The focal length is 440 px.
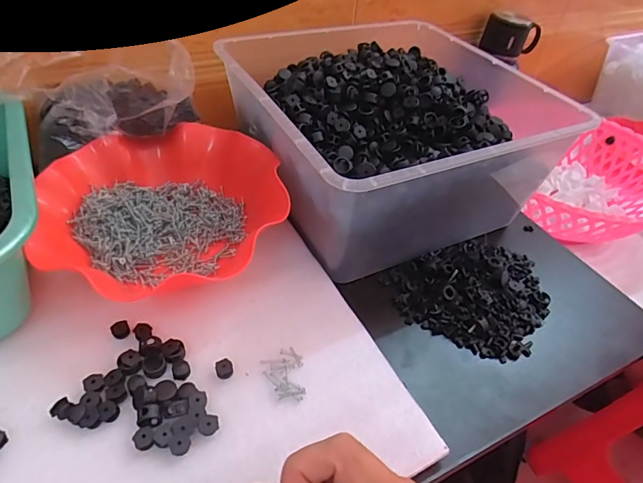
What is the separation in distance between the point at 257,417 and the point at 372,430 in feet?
0.27

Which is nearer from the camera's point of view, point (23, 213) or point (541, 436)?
point (23, 213)

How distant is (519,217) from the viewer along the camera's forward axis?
525 mm

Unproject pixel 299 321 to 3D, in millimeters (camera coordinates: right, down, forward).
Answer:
(-19, 69, 386)

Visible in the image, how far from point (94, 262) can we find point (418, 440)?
12.00 inches

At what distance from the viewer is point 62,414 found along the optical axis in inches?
12.08

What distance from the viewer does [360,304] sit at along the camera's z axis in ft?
1.35

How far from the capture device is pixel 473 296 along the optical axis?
0.41 metres

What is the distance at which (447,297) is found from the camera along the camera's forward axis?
1.358ft

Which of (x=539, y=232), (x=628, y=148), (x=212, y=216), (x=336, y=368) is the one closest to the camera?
(x=336, y=368)

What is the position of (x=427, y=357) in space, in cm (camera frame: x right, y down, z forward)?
(9.1, 9.9, 38.1)

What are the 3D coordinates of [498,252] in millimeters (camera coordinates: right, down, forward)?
(191, 11, 478)

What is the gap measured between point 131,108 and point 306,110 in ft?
0.60

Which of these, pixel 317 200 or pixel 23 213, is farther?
pixel 317 200

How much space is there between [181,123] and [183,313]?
21.6cm

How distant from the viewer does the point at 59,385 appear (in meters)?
0.33

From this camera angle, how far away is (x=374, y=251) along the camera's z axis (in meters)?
0.41

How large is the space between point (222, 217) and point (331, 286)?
13.7 cm

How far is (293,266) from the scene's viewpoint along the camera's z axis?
0.43 m

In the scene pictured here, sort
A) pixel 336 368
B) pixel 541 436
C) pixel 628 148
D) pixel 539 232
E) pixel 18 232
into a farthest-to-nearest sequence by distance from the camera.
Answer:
1. pixel 541 436
2. pixel 628 148
3. pixel 539 232
4. pixel 336 368
5. pixel 18 232

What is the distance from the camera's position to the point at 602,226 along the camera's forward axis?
1.837 ft

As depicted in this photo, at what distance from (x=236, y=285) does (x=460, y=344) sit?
207mm
